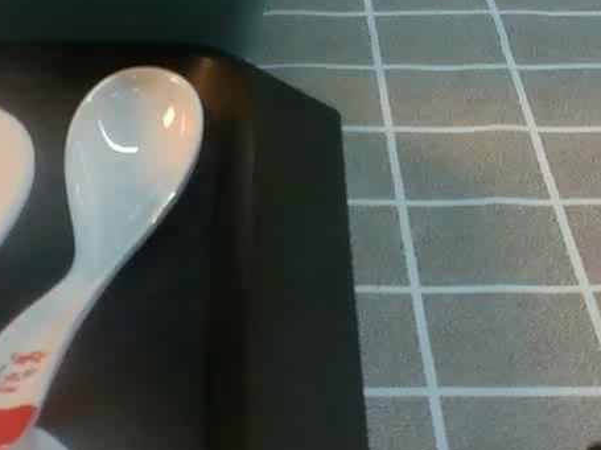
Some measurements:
**Distance of the point at <284, 189> relative to the point at <398, 333> in centimetres? No need to be exact. Format: JSON**
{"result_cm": 5}

**Tell me which of the point at <369, 17> and the point at <259, 280> sits nearer to the lens. Format: JSON**
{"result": "point at <259, 280>"}

**The point at <259, 425> to the point at <369, 17>, how far in centimetres? No need to be exact. Format: JSON**
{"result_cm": 25}

**Range to the point at <369, 380> in centimetres? No need to be exact. Format: JSON**
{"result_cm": 33}

**How far does the point at <259, 425> lie from the point of view of this shot in centimetres? No need to be exact. Format: JSON**
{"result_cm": 27}

**Let me check the distance from the point at <369, 380> to the point at <259, 280>. (in centimetres) No need to be exact. Format: JSON**
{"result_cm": 5}

